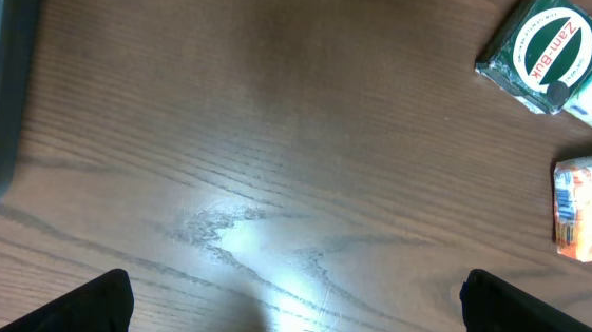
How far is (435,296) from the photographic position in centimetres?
28.6

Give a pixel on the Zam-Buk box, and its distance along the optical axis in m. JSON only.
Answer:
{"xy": [545, 51], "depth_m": 0.233}

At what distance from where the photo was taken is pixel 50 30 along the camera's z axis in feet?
0.754

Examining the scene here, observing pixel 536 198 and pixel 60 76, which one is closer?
pixel 60 76

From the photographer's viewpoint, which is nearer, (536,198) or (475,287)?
(475,287)

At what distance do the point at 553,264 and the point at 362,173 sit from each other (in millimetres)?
187

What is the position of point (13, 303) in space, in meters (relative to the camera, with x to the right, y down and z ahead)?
(-0.219, 0.106, 0.260)

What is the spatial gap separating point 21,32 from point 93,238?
0.149 metres

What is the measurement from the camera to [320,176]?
0.857 ft

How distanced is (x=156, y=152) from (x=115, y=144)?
0.097 ft

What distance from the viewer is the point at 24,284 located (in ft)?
0.845

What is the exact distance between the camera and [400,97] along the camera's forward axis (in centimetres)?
25.6

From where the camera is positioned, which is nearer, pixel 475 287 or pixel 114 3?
pixel 475 287

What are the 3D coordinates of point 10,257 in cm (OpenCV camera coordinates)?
(-21.6, 6.9, 25.3)

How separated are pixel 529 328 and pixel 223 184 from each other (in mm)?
214

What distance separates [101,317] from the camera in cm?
8.1

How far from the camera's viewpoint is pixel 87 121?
0.241 meters

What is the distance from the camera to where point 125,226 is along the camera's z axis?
0.839 ft
